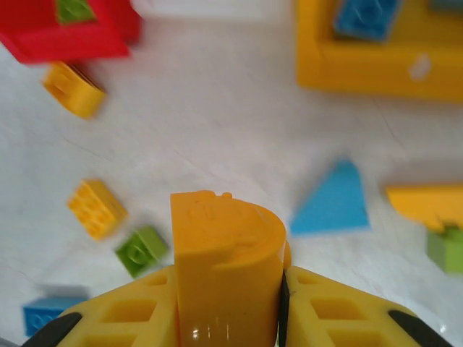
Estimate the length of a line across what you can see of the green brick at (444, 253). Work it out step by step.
Physical size ≈ 2.2 cm
Endpoints: (444, 230), (444, 271)
Apparent size = 271 - 230 = 41 px
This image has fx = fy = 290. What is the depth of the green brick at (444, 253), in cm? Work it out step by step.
Distance from the camera = focal length · physical size / apparent size = 290 · 2.2 / 41 = 15.6 cm
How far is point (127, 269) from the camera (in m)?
0.236
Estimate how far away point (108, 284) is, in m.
0.272
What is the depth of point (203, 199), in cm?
8.7
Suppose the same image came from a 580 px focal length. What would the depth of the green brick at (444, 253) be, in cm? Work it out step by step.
Distance from the camera = focal length · physical size / apparent size = 580 · 2.2 / 41 = 31.1 cm
